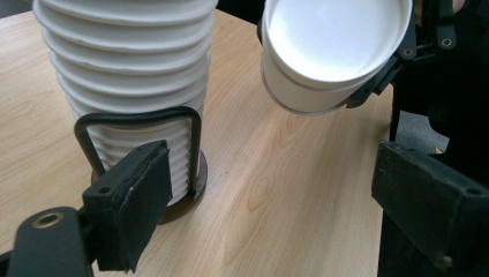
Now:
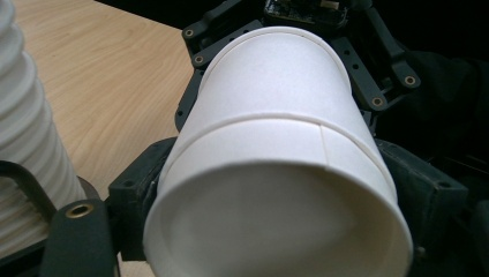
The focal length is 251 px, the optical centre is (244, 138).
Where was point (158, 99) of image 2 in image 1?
[245, 87]
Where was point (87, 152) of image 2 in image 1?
hidden
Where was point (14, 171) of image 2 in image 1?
[196, 117]
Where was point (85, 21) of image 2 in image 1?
hidden
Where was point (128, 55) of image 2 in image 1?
[220, 48]
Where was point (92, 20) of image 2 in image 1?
hidden
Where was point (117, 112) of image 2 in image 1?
[213, 94]
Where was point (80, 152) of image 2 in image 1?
hidden
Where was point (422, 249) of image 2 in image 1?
on the gripper
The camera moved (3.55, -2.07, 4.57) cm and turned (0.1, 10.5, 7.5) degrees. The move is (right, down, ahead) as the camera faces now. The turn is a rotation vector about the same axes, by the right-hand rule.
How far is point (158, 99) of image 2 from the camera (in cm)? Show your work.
Match in image 1: (245, 87)
Lens distortion: small
Corrected for the turn = (245, 87) rotated by (-0.1, -10.5, -7.5) degrees = (192, 90)
Parallax in x = 192 − 158 = 34 px
Pixels from centre = 192 − 244 = -52 px
Depth = (focal length × move right − pixels from centre × move ahead) ÷ parallax = (251 × 3.55 − (-52) × 4.57) ÷ 34 = (891.05 − (-237.64)) ÷ 34 = 1128.69 ÷ 34 = 33.2 cm
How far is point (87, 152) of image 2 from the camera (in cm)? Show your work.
Match in image 1: hidden, so can't triangulate
Depth ≈ 25.0 cm
